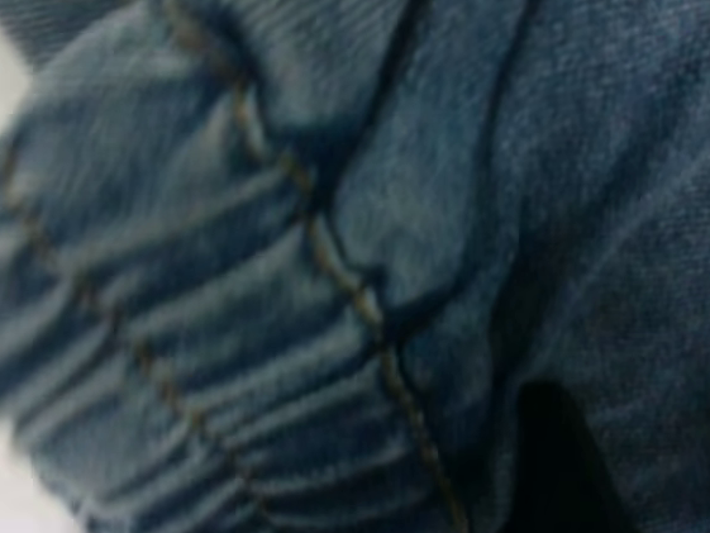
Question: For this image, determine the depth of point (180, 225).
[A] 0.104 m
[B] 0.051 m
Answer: A

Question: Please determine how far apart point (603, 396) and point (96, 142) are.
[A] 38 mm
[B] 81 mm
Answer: B

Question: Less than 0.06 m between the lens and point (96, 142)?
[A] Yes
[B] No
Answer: B

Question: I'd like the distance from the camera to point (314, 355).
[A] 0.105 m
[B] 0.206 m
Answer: A

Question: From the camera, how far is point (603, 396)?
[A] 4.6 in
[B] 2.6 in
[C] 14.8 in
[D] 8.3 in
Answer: A

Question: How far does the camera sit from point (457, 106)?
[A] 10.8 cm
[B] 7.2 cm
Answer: A

